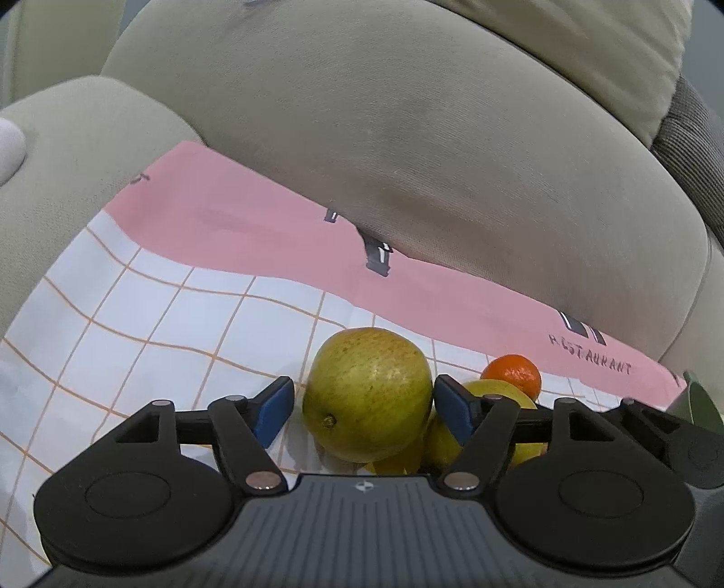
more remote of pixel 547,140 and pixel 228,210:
pixel 547,140
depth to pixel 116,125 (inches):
9
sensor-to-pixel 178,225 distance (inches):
9
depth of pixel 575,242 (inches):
13
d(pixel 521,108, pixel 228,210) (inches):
12
